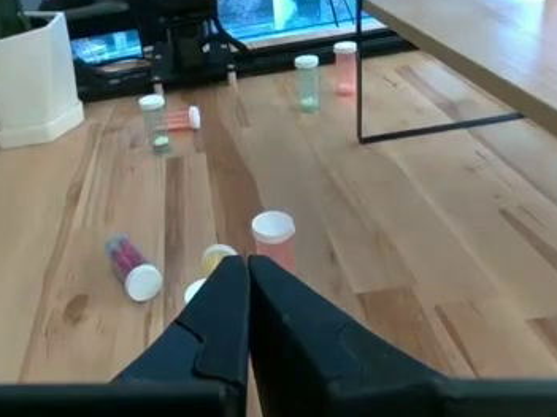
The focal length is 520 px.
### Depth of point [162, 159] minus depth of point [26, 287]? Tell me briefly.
With point [26, 287] set to zero depth, point [162, 159] sits at 6.5 inches.

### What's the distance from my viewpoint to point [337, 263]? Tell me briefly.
Point [337, 263] appears at a camera distance of 15.3 inches.

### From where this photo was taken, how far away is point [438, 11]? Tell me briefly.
Relative to the camera, point [438, 11] sits at a depth of 15.7 inches.

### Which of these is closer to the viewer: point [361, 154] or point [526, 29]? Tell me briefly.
Between point [361, 154] and point [526, 29], the one more in the foreground is point [526, 29].

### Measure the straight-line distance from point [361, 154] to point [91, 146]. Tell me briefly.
The actual distance between point [361, 154] and point [91, 146] is close to 12.3 inches.

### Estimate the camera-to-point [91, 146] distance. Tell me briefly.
Seen from the camera, point [91, 146] lies at a depth of 23.3 inches.

